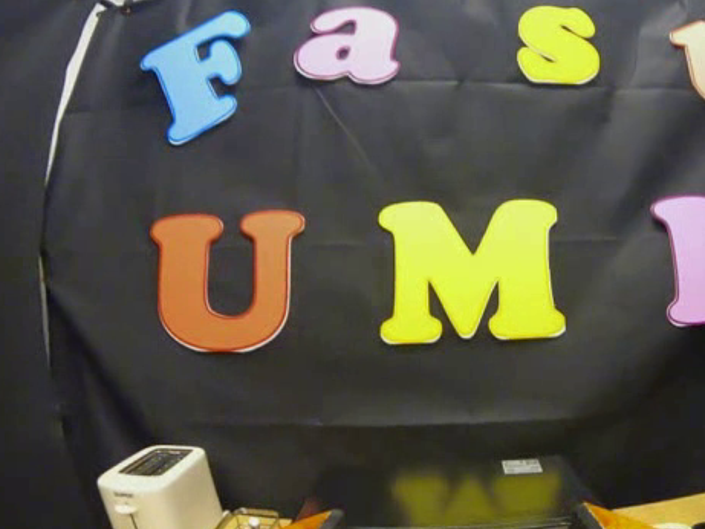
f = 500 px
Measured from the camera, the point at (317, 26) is 36.5 in away.
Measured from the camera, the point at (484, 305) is 31.7 in away.
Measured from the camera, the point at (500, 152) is 33.6 in away.
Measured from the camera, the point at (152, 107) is 36.9 in away.
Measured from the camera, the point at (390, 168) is 34.1 in away.
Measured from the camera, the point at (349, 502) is 17.6 in away.
